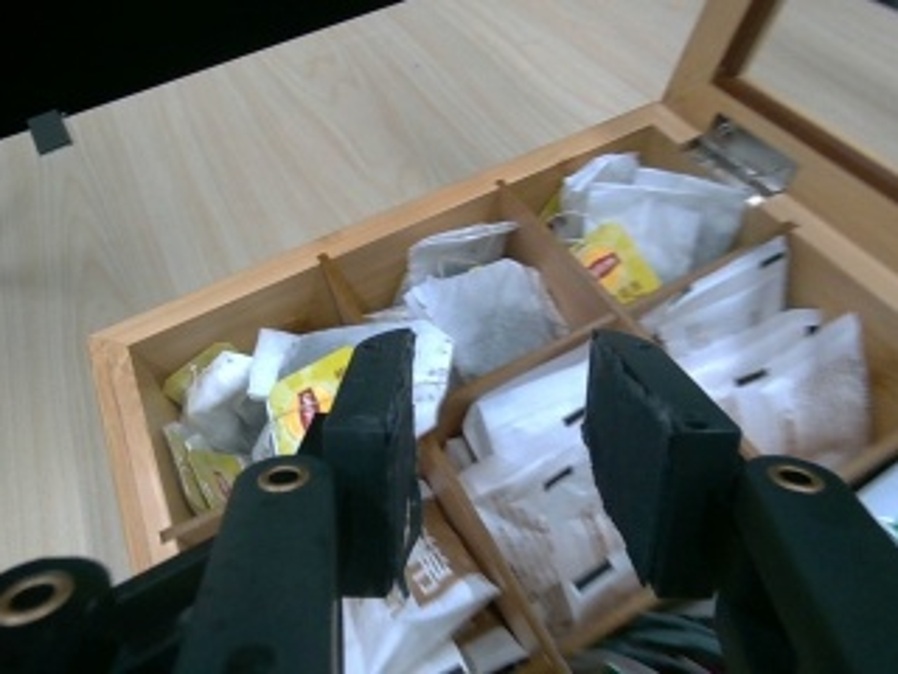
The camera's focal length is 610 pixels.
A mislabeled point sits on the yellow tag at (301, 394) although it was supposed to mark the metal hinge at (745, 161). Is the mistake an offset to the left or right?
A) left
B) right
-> A
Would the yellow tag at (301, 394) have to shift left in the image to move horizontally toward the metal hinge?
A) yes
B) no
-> B
